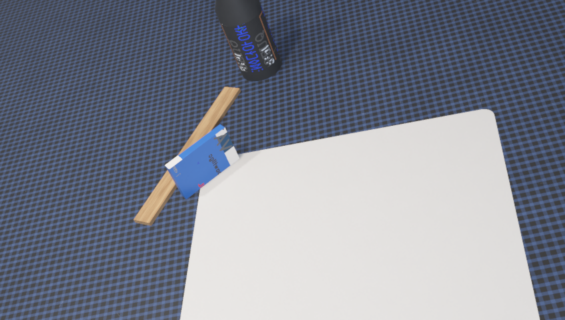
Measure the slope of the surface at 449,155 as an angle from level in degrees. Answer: 0
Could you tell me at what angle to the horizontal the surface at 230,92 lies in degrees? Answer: 0
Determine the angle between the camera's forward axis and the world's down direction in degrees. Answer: 48
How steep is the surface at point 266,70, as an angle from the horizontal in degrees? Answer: 89
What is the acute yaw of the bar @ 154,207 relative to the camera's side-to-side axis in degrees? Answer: 64
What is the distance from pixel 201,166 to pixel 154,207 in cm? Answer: 7
